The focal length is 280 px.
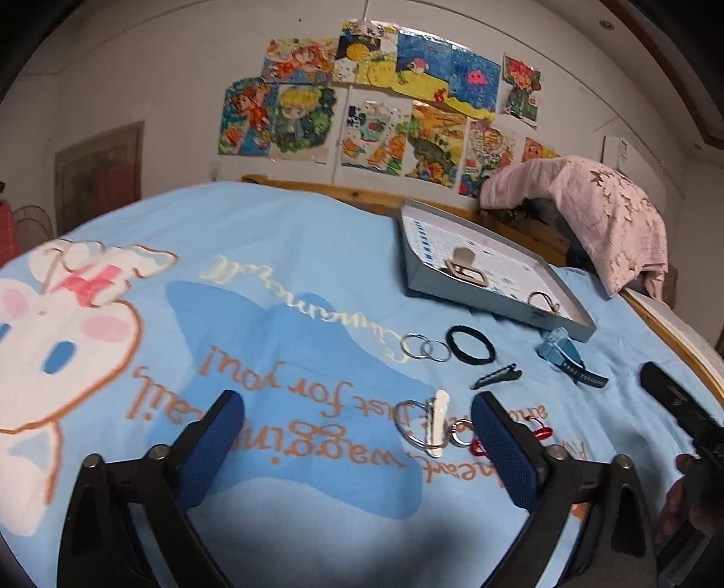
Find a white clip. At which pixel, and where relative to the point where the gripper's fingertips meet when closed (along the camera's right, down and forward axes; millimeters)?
[440,422], offset (58, 41, 52)

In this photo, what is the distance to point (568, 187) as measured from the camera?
0.573m

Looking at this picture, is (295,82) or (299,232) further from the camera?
(295,82)

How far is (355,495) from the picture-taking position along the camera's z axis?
11.1cm

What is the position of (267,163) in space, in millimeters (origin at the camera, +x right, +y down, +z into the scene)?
(-391, -660, 1032)

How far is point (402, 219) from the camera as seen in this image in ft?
1.298

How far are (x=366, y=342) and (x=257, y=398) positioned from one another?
110mm

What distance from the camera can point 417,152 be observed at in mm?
1045

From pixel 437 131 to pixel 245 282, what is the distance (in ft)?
3.912

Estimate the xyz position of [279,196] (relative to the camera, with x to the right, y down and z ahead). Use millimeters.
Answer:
(-112, -169, 362)

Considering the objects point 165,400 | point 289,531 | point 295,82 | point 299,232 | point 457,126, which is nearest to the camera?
point 289,531

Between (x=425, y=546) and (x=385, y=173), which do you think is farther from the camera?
(x=385, y=173)

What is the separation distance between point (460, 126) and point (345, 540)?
1374mm

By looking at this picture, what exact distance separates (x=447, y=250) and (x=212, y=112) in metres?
1.217

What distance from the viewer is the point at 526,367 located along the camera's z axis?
0.839 ft

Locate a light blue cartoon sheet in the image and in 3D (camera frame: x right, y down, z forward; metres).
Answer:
(281,281), at (-0.067, -0.030, 0.236)

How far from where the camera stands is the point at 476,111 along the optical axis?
3.050ft

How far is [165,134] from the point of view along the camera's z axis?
877mm

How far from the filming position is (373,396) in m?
0.184
